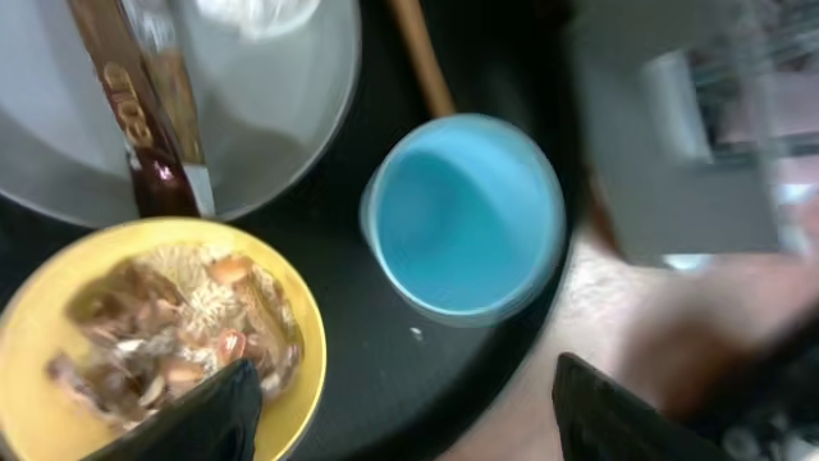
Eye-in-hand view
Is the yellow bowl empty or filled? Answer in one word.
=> Filled
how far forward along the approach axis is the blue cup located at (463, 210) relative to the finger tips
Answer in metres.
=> 0.127m
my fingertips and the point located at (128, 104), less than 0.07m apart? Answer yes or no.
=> no
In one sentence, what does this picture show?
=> A blurry view from above shows a blue cup, a yellow bowl with brownish contents and a pale plate holding utensils, all on a dark round surface.
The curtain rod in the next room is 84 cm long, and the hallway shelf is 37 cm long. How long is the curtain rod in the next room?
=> 84 cm
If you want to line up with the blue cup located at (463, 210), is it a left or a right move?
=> right
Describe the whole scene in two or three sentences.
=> A dark, rounded tabletop holds a yellow bowl of brownish pieces, a blue cup and a pale plate with brown-handled utensils resting on it. A blurry grey, boxy object is at the upper right, with a light pinkish floor beyond the table. Two dark gripper fingers reach in from the bottom edge.
